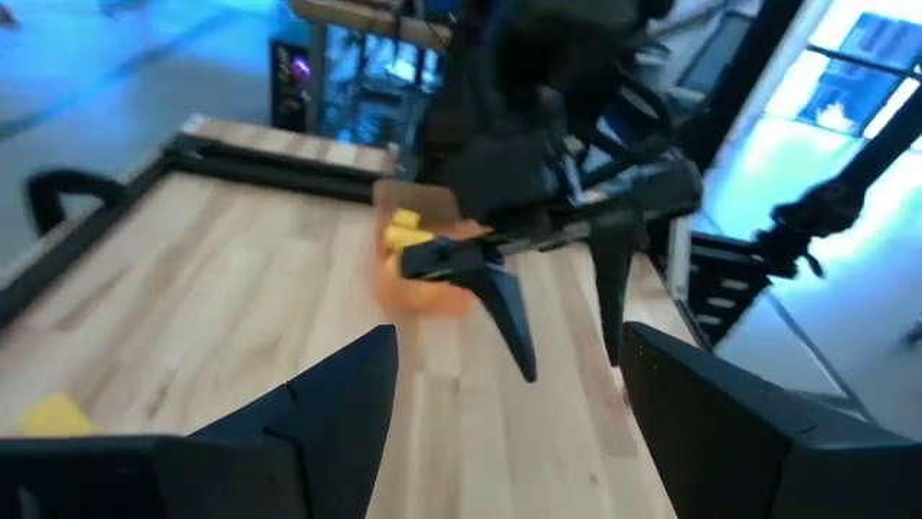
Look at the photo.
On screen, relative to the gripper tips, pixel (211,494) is lower.
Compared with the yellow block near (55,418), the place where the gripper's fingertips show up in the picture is higher.
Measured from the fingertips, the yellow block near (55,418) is 0.395 m away.
